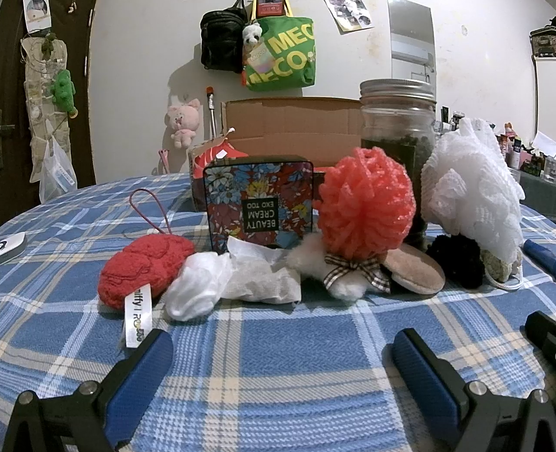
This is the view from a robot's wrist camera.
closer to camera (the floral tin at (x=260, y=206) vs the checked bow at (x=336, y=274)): The checked bow
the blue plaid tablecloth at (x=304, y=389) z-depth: 8.2 cm
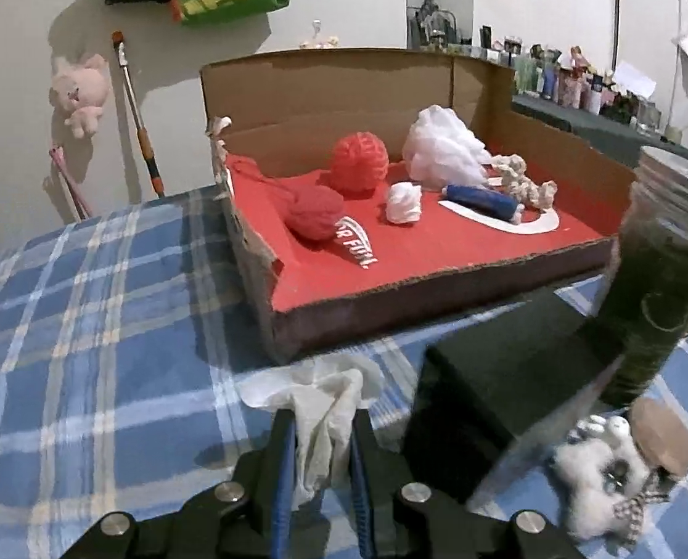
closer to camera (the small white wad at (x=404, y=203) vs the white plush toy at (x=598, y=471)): The white plush toy
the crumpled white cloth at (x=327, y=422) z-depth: 11.0 cm
